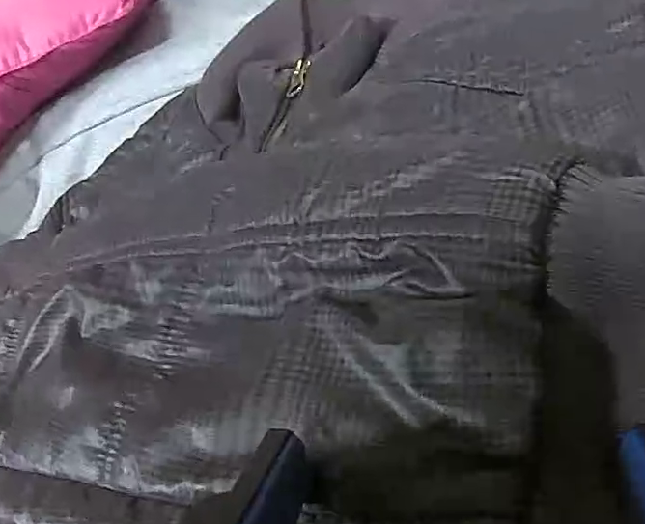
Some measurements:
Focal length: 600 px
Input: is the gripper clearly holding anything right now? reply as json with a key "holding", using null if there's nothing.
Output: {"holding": null}
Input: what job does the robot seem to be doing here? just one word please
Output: folding
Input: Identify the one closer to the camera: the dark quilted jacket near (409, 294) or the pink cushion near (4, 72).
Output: The dark quilted jacket.
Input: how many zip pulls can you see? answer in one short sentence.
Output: there is one zip pull in view.
